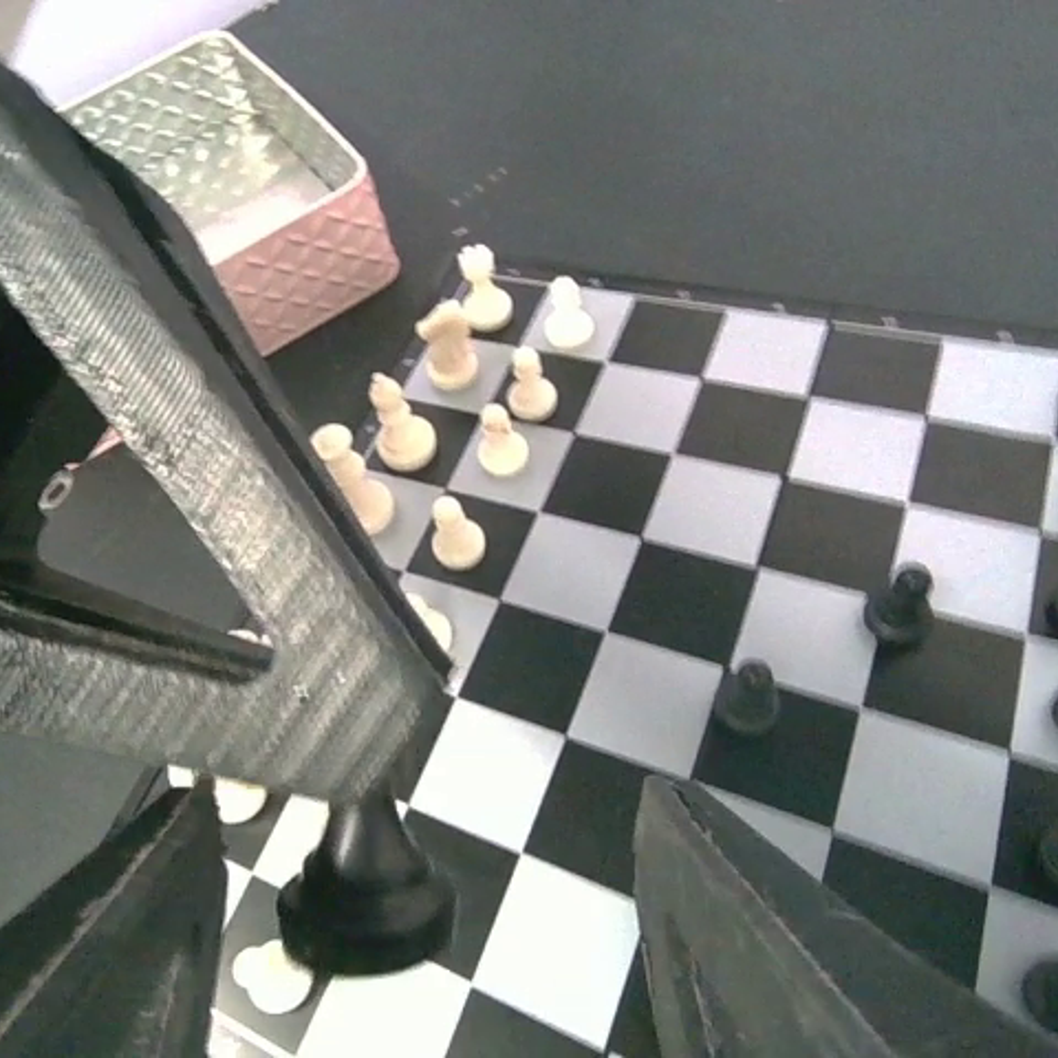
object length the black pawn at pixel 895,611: 0.019 m.
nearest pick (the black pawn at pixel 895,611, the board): The black pawn.
